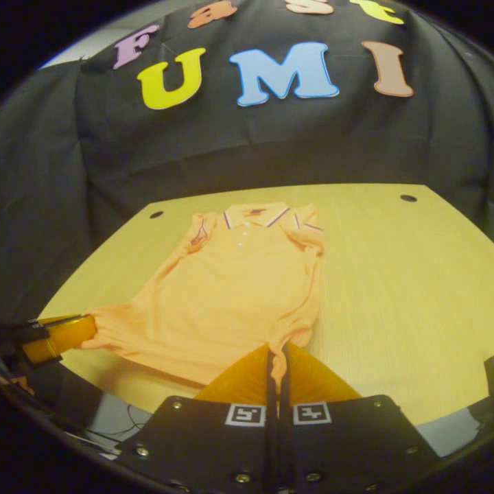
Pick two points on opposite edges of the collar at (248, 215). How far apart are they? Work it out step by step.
Actual size ≈ 16.0 cm
Edge pixels: (224, 217), (284, 213)
Apparent size = √((284 - 224)² + (217 - 213)²) = 60 px
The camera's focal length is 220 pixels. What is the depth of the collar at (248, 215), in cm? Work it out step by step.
Depth = focal length × actual size / apparent size = 220 × 16.0 / 60 = 58.7 cm
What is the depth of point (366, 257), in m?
0.39
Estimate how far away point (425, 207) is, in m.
0.52
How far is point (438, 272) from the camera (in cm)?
32.7
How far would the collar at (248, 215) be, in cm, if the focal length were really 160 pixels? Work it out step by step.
Depth = focal length × actual size / apparent size = 160 × 16.0 / 60 = 42.7 cm
